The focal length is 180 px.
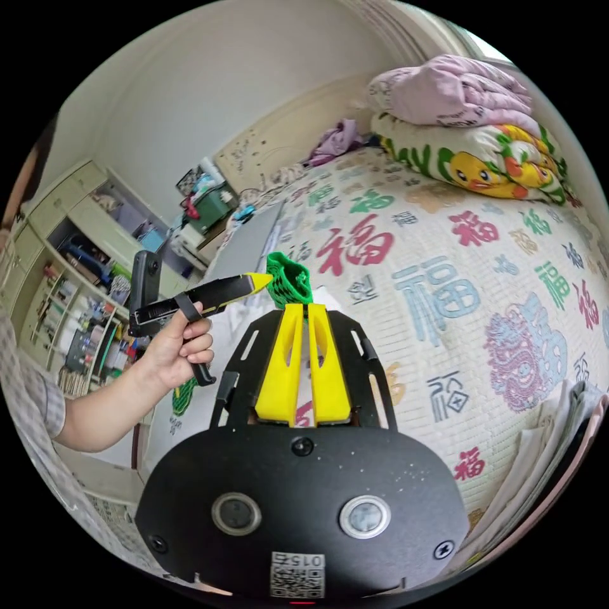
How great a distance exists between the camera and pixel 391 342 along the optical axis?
0.359 m

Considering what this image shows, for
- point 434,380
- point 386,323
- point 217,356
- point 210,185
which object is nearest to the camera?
point 434,380

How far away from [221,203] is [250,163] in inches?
25.32

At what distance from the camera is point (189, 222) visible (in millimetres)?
2099

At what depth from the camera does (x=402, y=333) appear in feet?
1.164

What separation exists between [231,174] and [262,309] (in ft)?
7.411

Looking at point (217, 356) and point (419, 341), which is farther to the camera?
point (217, 356)

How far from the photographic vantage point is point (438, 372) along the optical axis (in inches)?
10.71

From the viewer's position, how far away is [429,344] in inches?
12.17

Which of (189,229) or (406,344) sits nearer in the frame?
(406,344)

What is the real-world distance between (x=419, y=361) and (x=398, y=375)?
5.3 cm

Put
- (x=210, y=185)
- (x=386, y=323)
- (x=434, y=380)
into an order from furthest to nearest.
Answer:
(x=210, y=185) → (x=386, y=323) → (x=434, y=380)

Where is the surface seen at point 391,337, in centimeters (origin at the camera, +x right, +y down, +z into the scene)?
(20.1, 5.7, 36.4)

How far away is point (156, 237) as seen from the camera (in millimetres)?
2555

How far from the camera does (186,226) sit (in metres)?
2.075

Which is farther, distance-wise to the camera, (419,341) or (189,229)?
(189,229)

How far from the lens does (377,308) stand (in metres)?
0.421

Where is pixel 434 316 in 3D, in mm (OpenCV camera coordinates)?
(295, 10, 330)

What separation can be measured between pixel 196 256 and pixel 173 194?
4.037ft

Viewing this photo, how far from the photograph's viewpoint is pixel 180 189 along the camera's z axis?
2017 mm

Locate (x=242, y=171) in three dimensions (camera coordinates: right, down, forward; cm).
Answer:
(-75.4, -178.8, 178.2)

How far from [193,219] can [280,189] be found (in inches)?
54.94

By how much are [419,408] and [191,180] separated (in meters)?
3.289
